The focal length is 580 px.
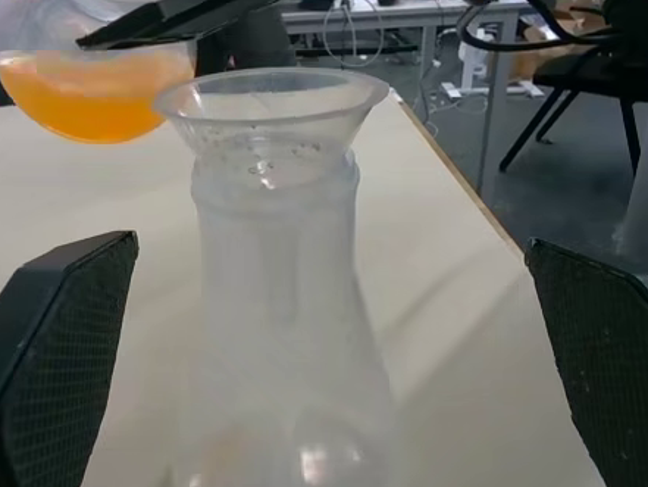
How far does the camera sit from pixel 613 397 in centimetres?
7.8

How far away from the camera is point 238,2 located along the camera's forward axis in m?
0.206

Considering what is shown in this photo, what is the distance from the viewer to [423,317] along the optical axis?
0.342 meters

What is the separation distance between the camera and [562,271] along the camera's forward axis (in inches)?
3.60

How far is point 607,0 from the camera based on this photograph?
329 millimetres

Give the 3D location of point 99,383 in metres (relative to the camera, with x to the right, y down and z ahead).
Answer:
(-0.032, 0.020, 0.079)

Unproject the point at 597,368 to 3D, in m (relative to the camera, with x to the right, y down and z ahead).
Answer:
(0.038, 0.017, 0.081)

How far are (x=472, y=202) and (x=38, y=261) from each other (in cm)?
43.0

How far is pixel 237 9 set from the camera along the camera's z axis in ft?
0.681

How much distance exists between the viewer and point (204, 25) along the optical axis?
0.671 feet

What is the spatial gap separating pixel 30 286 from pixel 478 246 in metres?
0.372

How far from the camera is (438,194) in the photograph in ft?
1.594

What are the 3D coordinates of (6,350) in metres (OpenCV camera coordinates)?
(-0.034, 0.012, 0.060)

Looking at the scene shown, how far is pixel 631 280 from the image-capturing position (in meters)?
0.074
